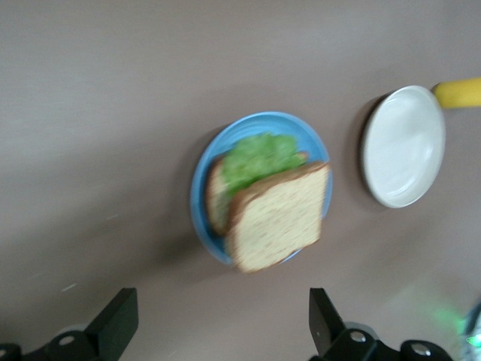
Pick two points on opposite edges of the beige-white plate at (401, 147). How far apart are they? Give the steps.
Physical size: about 19.8 cm
Opposite edges: (402, 87), (402, 207)
Apparent size = 207 - 87 = 120 px
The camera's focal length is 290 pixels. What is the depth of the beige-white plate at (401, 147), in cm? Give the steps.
Distance = focal length * physical size / apparent size = 290 * 19.8 / 120 = 47.9 cm
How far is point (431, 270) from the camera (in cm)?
61.7
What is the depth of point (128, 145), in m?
0.307
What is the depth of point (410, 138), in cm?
50.3
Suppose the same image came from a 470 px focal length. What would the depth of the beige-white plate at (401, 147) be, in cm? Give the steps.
Distance = focal length * physical size / apparent size = 470 * 19.8 / 120 = 77.5 cm
